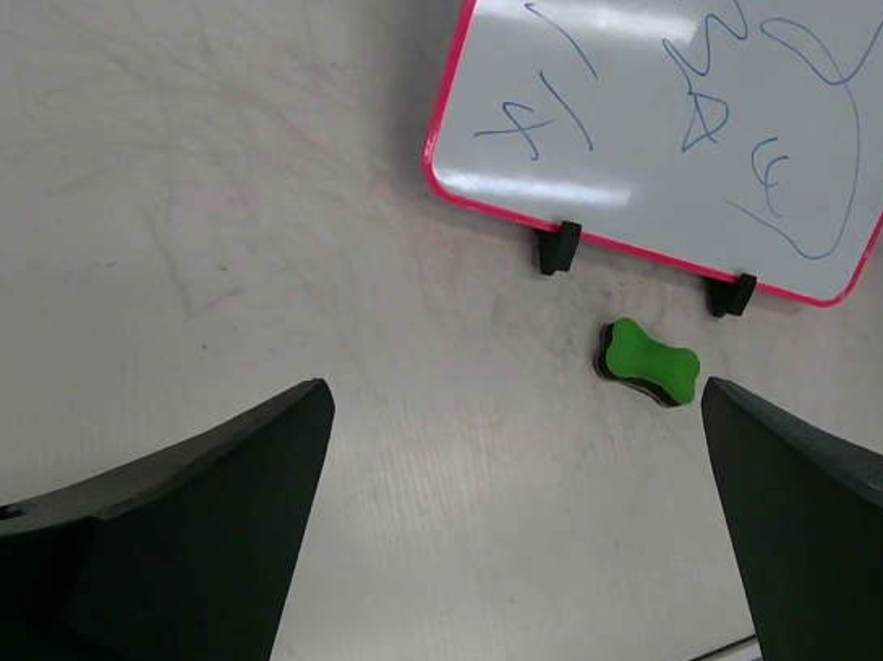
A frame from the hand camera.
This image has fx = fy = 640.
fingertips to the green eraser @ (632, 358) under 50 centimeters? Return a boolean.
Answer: true
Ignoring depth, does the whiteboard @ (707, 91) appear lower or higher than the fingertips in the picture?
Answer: higher
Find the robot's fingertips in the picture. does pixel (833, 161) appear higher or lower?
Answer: higher
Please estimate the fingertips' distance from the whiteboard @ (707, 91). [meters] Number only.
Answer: 0.315
